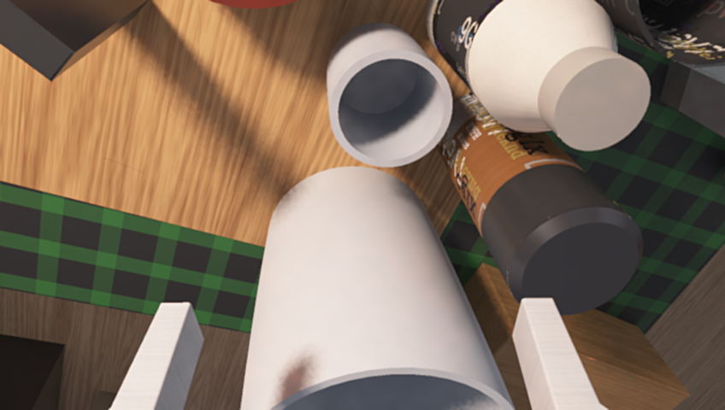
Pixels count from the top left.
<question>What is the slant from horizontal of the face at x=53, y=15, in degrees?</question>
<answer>90 deg</answer>
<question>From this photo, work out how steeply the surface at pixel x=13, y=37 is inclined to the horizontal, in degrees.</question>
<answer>0 deg</answer>
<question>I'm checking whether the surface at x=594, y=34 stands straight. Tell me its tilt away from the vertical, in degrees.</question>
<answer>27 deg</answer>
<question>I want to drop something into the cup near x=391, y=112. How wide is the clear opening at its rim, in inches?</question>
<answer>1.9 inches</answer>
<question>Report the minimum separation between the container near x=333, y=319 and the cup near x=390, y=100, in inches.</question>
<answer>1.1 inches</answer>
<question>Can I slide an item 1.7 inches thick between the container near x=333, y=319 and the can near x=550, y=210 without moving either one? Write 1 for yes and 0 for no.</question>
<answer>0</answer>
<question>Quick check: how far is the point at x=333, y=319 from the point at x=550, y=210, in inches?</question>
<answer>3.6 inches</answer>
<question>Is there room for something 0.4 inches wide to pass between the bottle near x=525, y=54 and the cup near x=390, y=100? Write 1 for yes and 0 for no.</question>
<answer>0</answer>
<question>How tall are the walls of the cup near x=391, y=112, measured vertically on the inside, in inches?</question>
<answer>2.2 inches</answer>
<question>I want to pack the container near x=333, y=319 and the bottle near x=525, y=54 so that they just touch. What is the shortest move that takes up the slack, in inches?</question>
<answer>2.9 inches</answer>
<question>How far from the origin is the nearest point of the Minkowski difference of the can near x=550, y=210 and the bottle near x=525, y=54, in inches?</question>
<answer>0.5 inches</answer>
